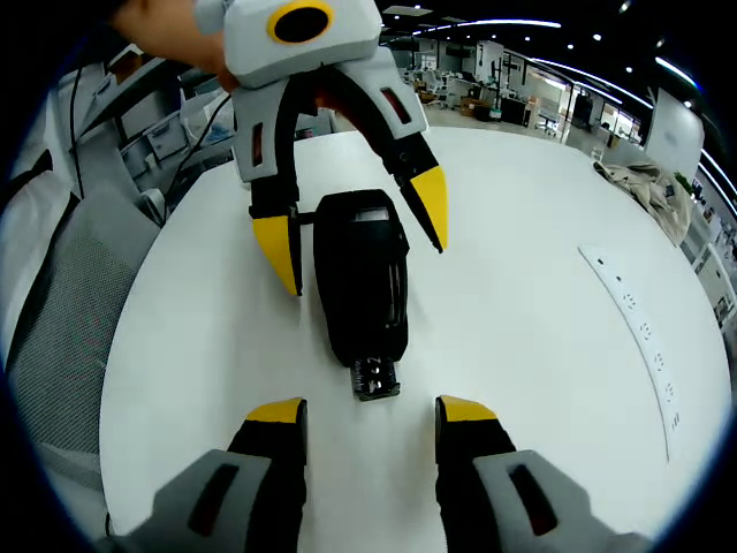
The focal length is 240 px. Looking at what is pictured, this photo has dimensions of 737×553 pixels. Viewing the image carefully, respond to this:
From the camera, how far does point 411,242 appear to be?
222 mm

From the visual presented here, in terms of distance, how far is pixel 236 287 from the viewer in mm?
199

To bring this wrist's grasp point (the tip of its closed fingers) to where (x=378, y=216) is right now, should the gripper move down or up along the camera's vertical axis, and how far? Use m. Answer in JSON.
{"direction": "up", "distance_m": 0.094}

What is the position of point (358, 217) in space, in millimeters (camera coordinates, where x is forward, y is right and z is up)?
(113, -7, 32)

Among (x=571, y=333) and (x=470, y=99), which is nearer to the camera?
(x=571, y=333)

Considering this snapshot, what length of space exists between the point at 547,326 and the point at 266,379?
0.215 metres

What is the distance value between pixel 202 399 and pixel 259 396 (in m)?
0.052

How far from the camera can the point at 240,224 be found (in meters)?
0.264

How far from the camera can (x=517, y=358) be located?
0.476 ft

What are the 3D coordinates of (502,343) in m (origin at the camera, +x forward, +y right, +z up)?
(0.153, 0.093, -0.043)

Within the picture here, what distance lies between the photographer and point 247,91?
9.5 centimetres

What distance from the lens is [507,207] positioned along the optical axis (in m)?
0.259

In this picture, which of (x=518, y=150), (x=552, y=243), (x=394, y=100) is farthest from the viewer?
(x=518, y=150)

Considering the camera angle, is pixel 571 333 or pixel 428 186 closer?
pixel 428 186

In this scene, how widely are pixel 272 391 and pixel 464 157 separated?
428 millimetres

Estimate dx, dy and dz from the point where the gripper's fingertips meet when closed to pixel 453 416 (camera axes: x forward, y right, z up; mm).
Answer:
(-41, 28, 8)

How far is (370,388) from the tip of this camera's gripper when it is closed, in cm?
0.7

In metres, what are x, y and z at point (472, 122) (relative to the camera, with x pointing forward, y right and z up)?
(3.097, 1.626, 2.633)

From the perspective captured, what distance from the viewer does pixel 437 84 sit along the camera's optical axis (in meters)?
3.590

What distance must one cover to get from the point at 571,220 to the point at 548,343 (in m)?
0.220

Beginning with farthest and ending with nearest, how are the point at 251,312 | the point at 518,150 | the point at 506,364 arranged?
the point at 518,150 → the point at 251,312 → the point at 506,364

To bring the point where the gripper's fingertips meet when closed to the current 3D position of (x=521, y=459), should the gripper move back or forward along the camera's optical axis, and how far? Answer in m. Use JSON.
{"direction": "back", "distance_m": 0.077}

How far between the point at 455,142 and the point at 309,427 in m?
0.516

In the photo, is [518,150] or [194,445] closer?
[194,445]

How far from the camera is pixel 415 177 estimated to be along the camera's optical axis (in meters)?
0.122

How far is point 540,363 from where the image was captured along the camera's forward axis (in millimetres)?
140

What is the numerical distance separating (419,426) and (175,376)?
0.631 ft
